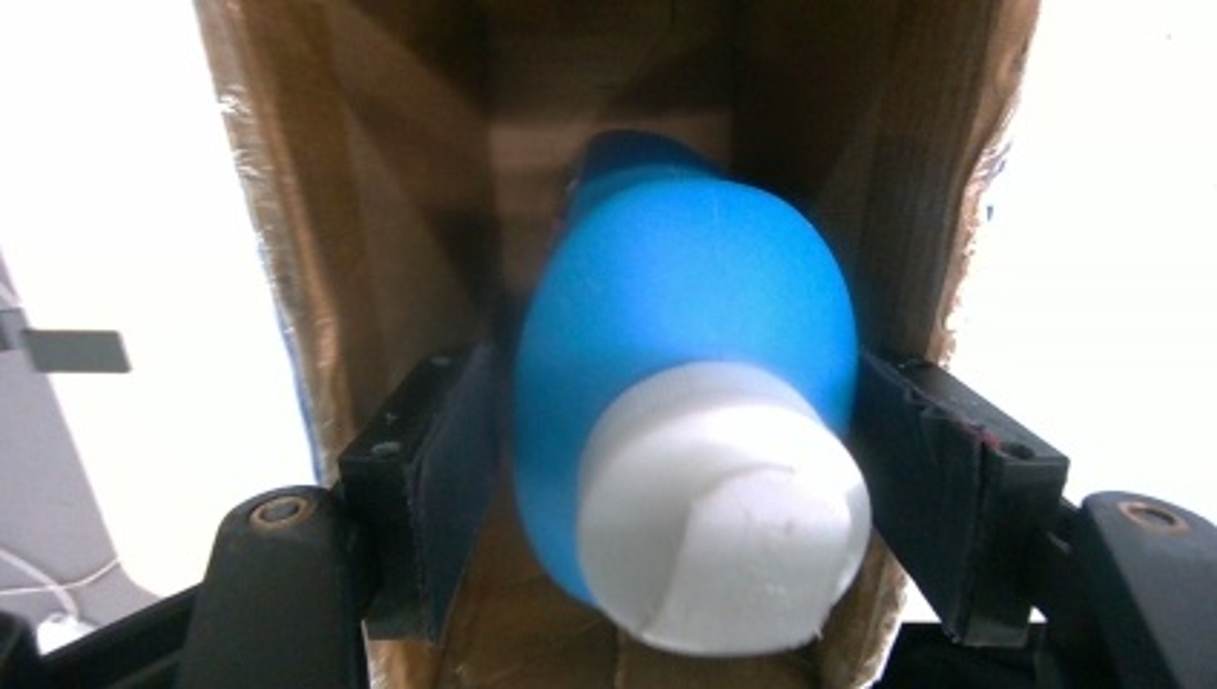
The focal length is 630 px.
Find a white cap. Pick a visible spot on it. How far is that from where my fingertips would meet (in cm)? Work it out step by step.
Where the fingertips would meet: pixel (662, 386), depth: about 11.4 cm
White cap: pixel (724, 503), depth: about 5.4 cm
Forward = object depth - fingertip depth = 5.4 - 11.4 = -6.0 cm
Right of the fingertips: about 0.0 cm
Down from the fingertips: about 0.6 cm
Distance = sqrt(forward^2 + right^2 + down^2) = sqrt((-6.0)^2 + 0.0^2 + 0.6^2) = 6.0 cm
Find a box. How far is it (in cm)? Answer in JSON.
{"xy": [417, 107], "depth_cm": 14.2}
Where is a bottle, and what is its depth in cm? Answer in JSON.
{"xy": [690, 489], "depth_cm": 5.4}
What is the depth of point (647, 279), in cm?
7.1
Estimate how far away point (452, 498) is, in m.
0.079
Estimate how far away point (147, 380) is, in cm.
28.6
